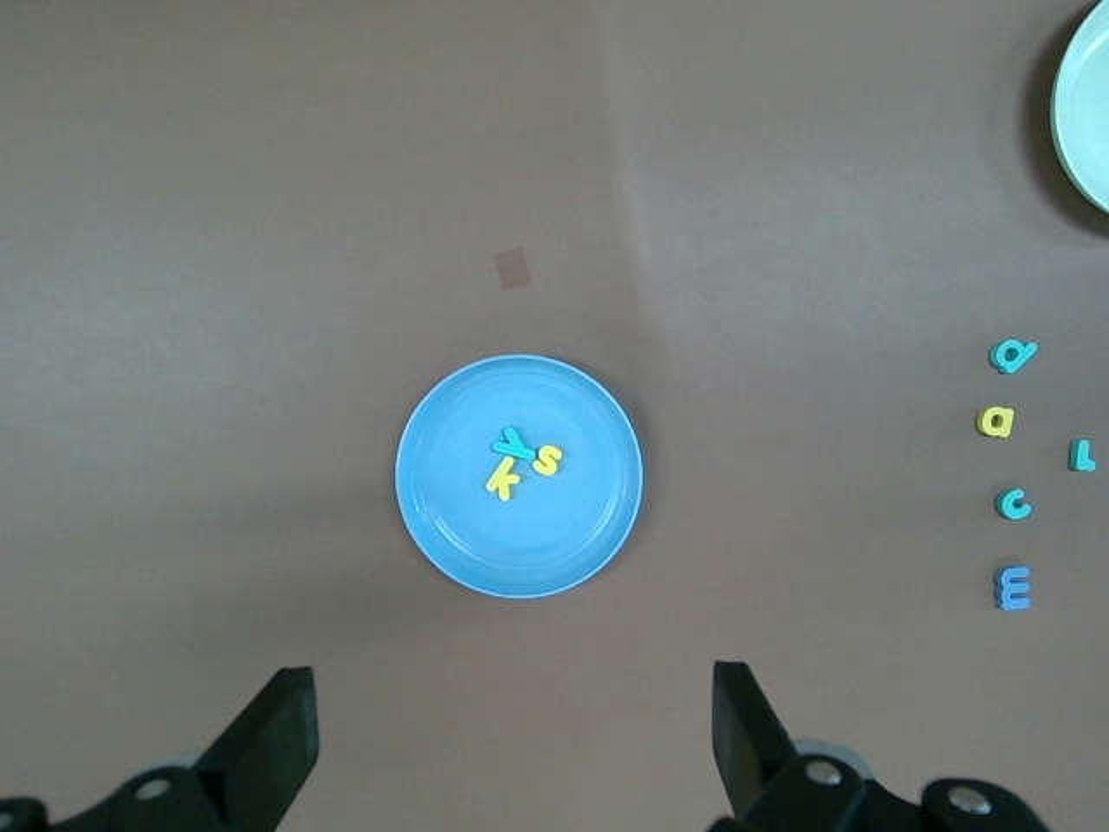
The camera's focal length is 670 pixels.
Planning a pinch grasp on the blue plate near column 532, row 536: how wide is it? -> 198 millimeters
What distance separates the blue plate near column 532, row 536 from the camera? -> 560 millimeters
